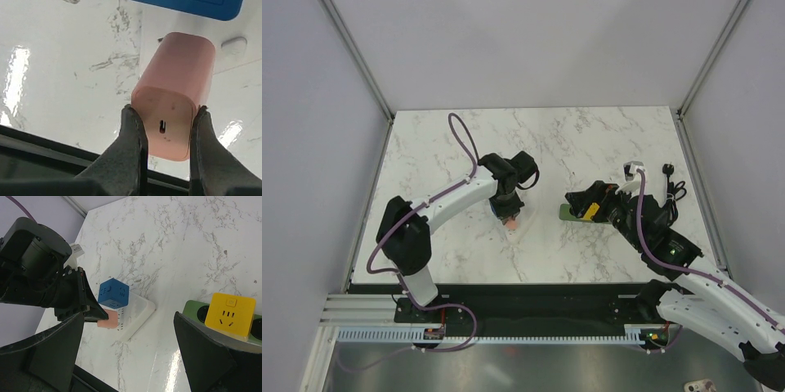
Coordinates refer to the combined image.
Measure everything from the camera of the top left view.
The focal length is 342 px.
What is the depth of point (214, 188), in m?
0.070
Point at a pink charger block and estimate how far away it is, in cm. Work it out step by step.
Pixel: (173, 95)
Opposite edges: (137, 84), (200, 103)
Size in the image = √((200 − 137)² + (103 − 84)²) = 66 px
Physical size ≈ 2.6 cm
Depth = focal length × physical size / size in the image = 342 × 2.6 / 66 = 13.5 cm
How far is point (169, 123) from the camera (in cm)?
13.5
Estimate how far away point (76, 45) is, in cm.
24.1
